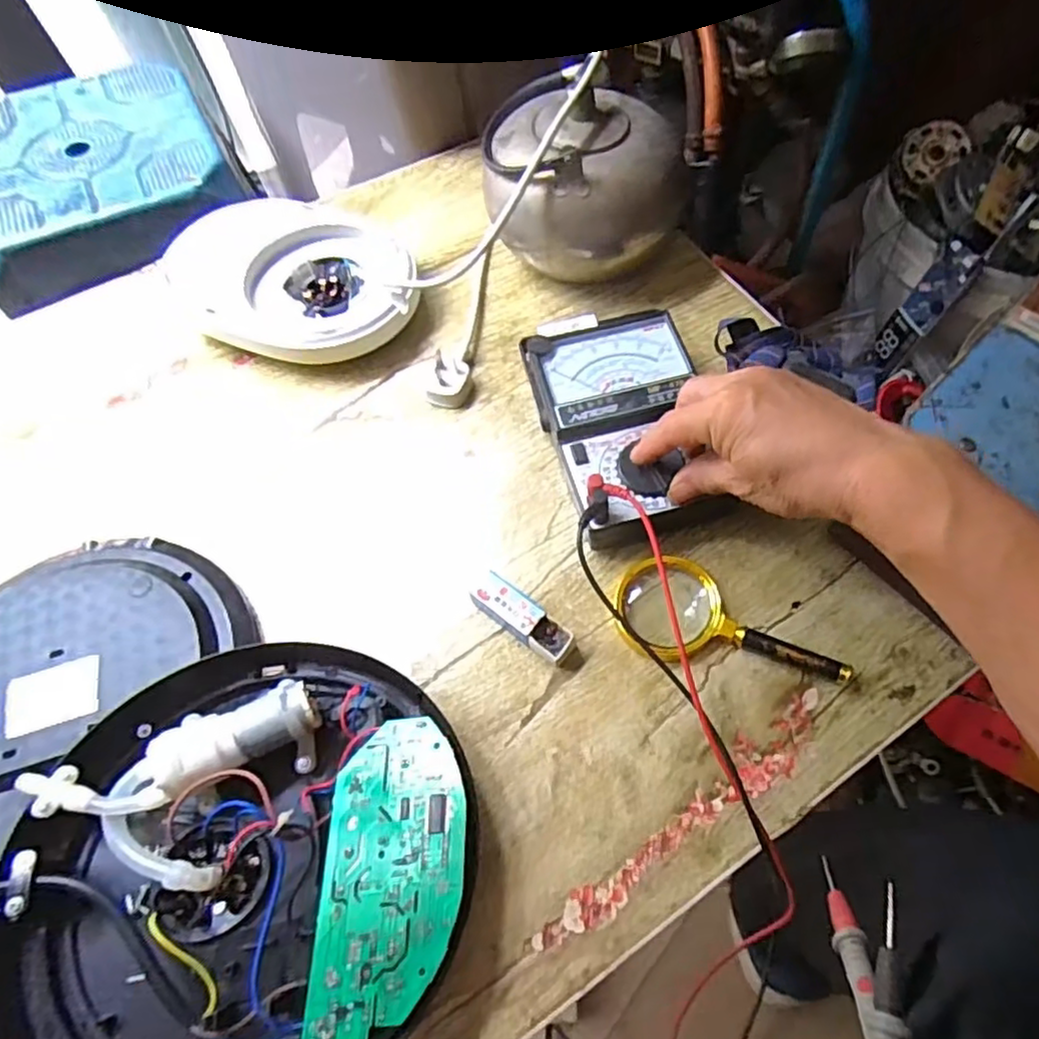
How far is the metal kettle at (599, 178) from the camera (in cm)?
54.6
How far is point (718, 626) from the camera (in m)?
0.41
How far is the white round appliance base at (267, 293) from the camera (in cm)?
54.5
